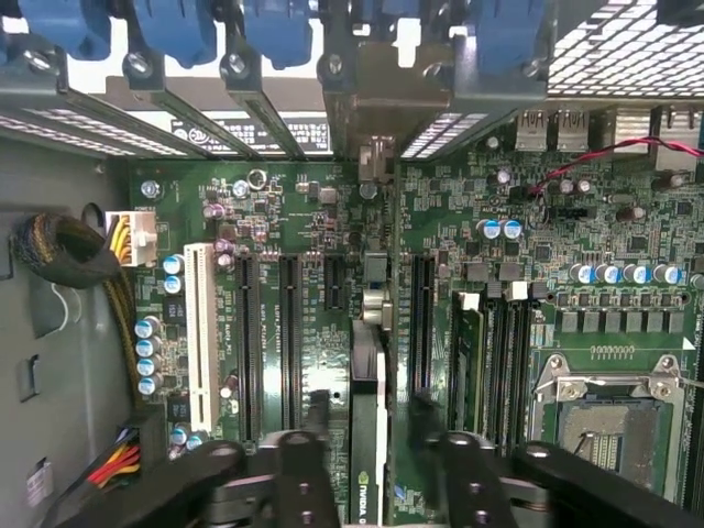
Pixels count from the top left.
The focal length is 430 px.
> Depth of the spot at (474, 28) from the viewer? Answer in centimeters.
8.1
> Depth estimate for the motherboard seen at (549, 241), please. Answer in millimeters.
204
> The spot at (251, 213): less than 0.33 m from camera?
Yes
